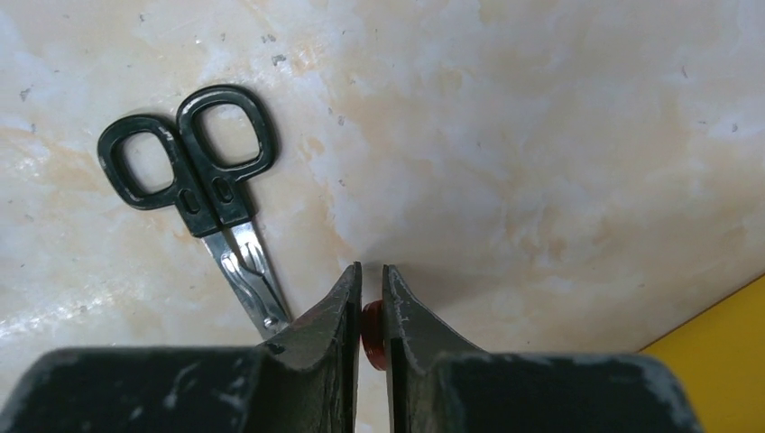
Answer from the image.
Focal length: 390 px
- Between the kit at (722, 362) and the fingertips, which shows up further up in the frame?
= the fingertips
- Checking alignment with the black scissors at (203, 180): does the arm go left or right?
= left
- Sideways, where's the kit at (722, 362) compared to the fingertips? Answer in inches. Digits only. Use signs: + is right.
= 5.1
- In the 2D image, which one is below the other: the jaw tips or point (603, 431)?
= point (603, 431)
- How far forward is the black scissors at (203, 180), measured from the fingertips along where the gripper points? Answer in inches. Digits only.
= 0.8
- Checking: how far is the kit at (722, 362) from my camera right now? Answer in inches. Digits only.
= 5.6
